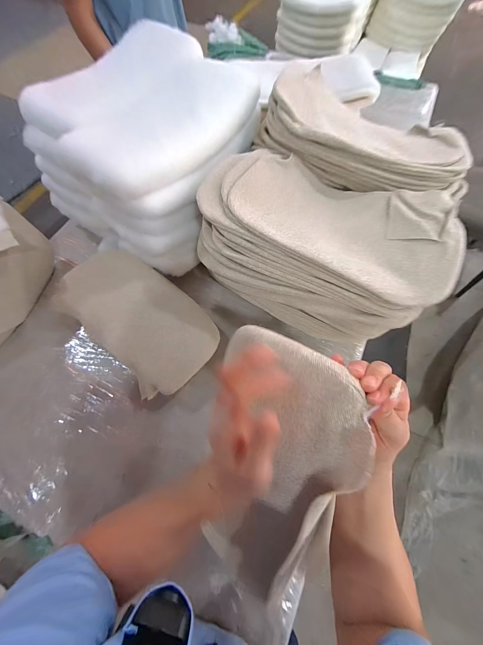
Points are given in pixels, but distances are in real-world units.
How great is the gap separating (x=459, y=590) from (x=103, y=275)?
5.637 feet

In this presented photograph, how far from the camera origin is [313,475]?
1.017ft

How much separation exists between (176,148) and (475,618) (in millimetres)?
1837

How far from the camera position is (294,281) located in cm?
49.9

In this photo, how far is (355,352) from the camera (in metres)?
0.694

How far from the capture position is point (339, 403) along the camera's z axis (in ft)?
0.896

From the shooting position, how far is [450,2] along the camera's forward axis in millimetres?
1543

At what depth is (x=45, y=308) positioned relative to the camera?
27.64 inches

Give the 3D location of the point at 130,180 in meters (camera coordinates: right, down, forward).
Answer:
(-0.210, -0.269, 0.483)

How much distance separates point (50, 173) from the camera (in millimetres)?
644

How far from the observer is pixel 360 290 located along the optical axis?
456 millimetres

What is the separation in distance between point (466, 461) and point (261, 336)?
966mm

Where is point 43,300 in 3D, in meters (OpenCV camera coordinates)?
(-0.566, -0.061, 0.728)

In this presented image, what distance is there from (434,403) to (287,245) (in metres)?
1.389

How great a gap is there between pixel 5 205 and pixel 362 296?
2.710 ft

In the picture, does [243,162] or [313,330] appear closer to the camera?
[243,162]

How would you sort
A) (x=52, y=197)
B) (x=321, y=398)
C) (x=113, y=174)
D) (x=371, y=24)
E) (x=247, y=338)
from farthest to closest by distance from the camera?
(x=371, y=24)
(x=52, y=197)
(x=113, y=174)
(x=247, y=338)
(x=321, y=398)

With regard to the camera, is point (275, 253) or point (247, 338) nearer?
point (247, 338)

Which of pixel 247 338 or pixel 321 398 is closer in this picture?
pixel 321 398

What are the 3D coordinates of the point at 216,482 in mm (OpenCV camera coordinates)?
(-26, 170, 271)

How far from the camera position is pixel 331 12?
1.445 metres

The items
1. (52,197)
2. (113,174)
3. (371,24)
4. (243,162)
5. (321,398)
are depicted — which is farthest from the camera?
(371,24)

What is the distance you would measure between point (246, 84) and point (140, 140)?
1.068 feet
